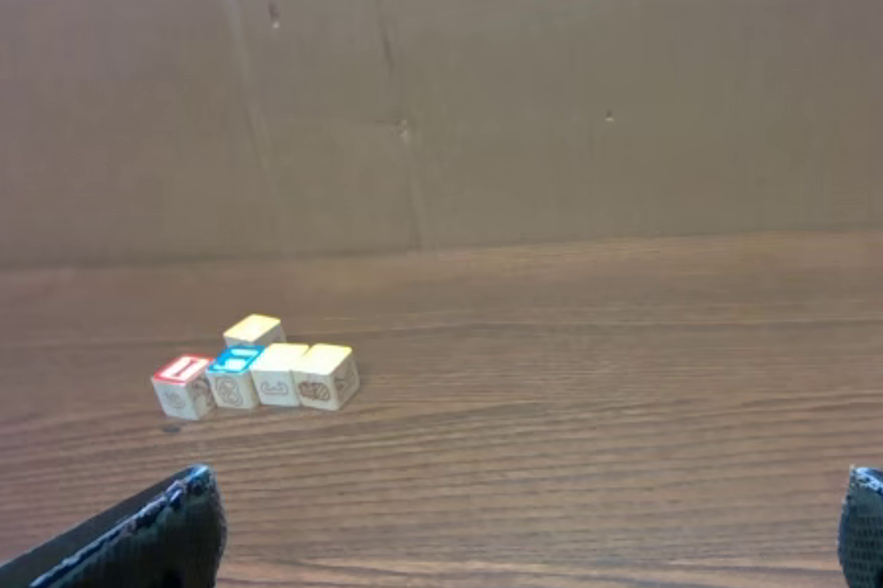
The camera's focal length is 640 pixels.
Camera view: the whitish block at column 180, row 381 left or right of the gripper? Answer in a sentence.
Answer:
Pretty sure it's left.
In the direction the gripper is pointing, how far off is the whitish block at column 180, row 381? Tell me briefly.
Answer:
Roughly 10.7 in.
